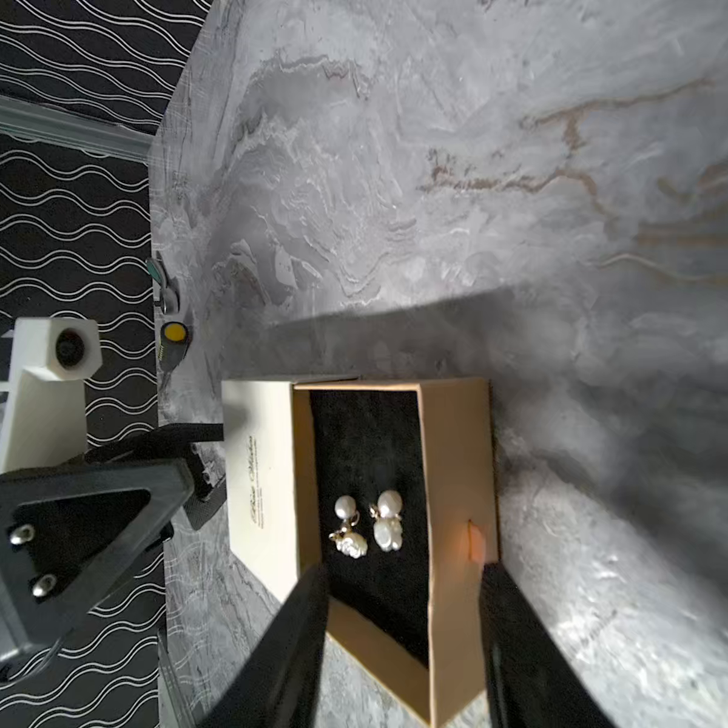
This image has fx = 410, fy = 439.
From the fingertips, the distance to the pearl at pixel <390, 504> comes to 4.0 centimeters.
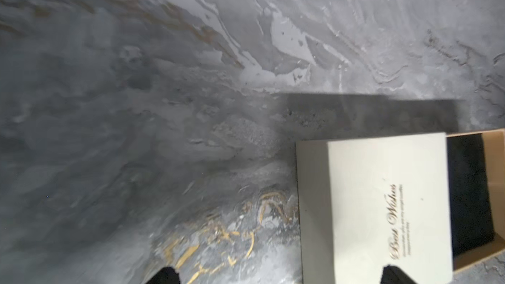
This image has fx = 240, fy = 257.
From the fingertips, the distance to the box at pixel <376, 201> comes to 6.6 centimeters.
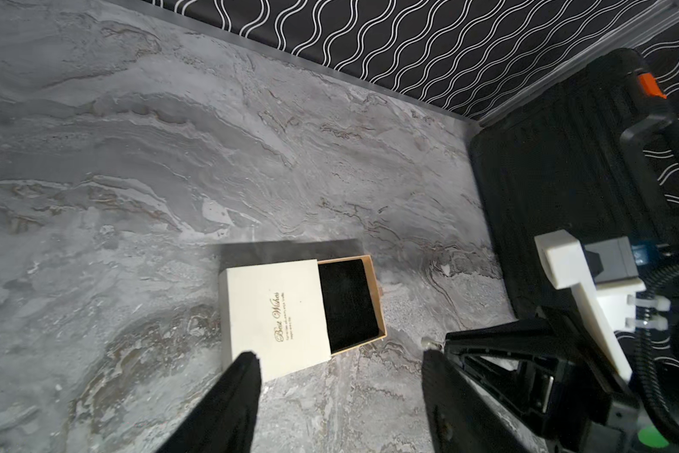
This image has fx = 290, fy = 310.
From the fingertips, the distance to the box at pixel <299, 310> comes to 19.0 centimeters.
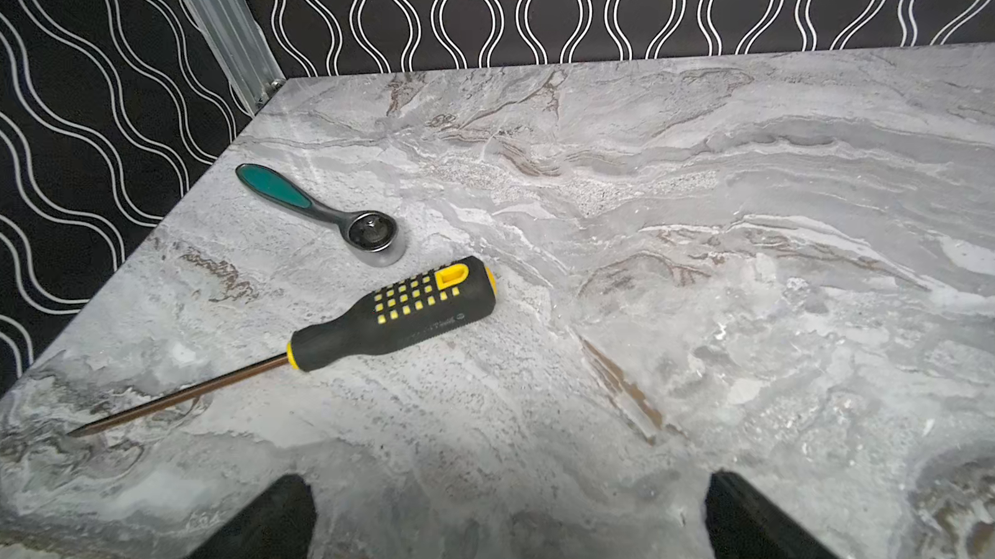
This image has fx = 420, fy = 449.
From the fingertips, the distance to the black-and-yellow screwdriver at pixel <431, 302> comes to 10.4 centimeters.
